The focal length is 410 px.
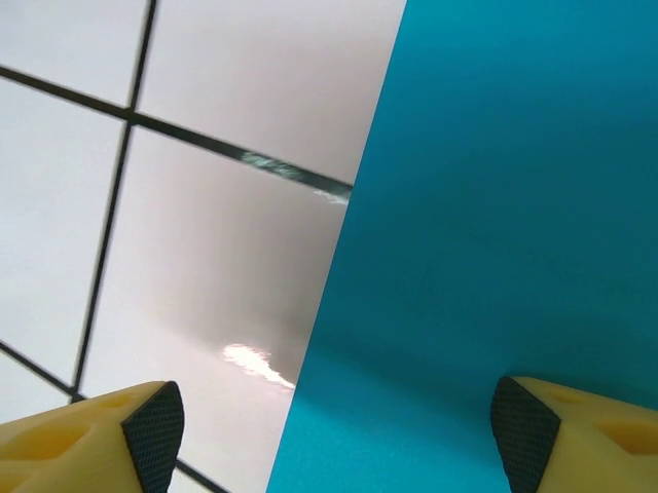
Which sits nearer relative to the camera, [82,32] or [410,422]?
[410,422]

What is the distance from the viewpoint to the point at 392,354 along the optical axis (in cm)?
10.2

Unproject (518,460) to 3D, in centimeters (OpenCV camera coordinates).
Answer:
(3.9, 4.3, 8.2)

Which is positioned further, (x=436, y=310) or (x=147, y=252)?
(x=147, y=252)

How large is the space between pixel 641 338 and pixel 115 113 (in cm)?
15.0

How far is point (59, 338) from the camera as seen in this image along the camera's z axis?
145mm

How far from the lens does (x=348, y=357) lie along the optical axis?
10.6 cm

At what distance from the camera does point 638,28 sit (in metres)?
0.078

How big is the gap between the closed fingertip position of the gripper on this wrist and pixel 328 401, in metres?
0.018

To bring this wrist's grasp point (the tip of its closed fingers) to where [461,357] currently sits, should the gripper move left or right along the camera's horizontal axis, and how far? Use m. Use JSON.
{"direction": "right", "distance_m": 0.029}

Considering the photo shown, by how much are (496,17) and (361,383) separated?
0.298 ft

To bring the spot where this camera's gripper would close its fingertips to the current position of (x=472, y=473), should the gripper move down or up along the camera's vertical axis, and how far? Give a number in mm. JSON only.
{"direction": "down", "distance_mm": 19}

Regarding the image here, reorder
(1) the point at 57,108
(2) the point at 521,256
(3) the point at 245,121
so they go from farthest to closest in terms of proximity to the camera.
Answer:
1. (1) the point at 57,108
2. (3) the point at 245,121
3. (2) the point at 521,256

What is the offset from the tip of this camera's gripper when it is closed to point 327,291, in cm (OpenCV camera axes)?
(-0.2, -2.4, 1.3)

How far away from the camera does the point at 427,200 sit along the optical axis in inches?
3.75

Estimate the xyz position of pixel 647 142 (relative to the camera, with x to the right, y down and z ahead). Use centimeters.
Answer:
(6.3, -2.1, 7.9)

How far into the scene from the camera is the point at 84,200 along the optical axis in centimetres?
13.4

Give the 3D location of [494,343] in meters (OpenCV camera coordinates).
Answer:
(0.038, 0.021, 0.093)

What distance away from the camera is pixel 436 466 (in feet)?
0.328

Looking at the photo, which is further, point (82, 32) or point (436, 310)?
point (82, 32)

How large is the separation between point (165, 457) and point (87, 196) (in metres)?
0.090

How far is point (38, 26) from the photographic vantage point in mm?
133

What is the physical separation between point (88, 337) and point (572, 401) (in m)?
0.144

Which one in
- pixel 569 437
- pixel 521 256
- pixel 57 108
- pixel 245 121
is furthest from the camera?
pixel 57 108

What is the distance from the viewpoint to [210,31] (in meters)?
0.111
